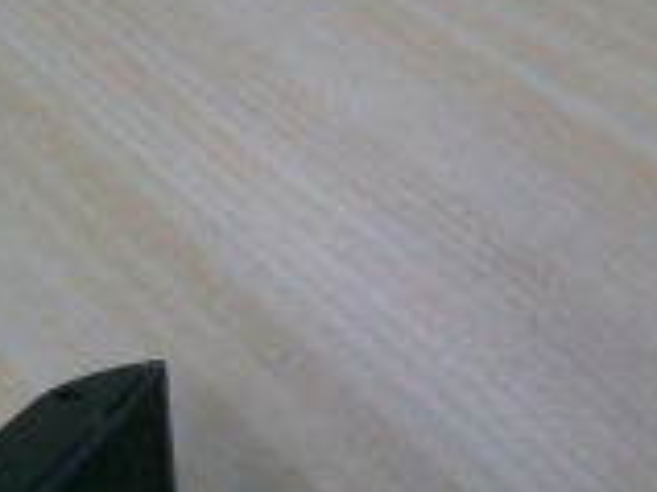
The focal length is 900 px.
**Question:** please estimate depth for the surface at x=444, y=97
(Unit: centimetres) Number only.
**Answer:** 13.7

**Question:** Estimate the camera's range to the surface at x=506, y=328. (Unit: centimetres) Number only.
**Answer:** 11.4

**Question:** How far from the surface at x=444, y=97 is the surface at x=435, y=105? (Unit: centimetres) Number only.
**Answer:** 0.2

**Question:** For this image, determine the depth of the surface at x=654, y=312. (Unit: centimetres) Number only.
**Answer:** 11.2

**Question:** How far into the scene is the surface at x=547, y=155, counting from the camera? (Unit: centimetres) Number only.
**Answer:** 12.9

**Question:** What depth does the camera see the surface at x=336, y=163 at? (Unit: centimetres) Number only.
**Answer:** 13.2

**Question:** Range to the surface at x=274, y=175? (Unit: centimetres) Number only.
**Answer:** 13.2

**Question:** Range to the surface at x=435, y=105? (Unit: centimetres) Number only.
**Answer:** 13.6

